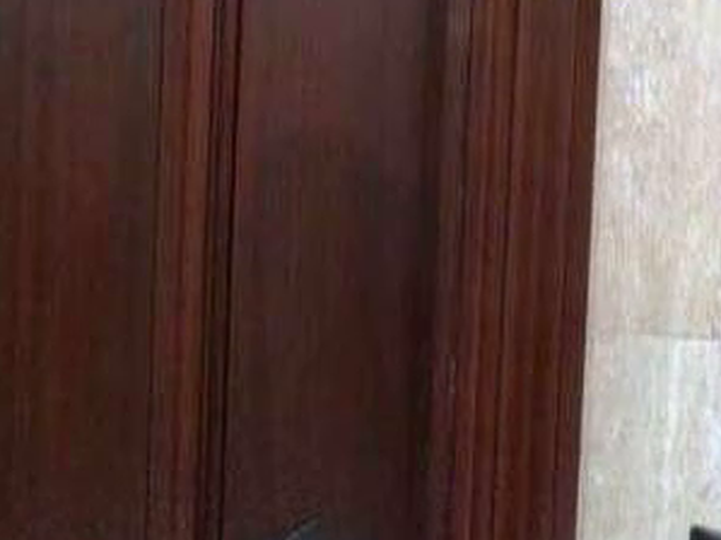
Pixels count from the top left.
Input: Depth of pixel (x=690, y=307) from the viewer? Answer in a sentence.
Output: The camera is 40.2cm from pixel (x=690, y=307).
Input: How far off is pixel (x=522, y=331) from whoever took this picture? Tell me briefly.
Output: Depth: 38.6cm.
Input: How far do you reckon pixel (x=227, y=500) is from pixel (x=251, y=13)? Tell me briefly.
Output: 22.6cm
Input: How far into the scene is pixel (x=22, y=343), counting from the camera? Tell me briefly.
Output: Maybe 50.3cm.
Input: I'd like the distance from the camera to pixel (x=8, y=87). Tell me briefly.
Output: 49.8cm.
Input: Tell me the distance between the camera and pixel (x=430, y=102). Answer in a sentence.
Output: The camera is 46.8cm from pixel (x=430, y=102).
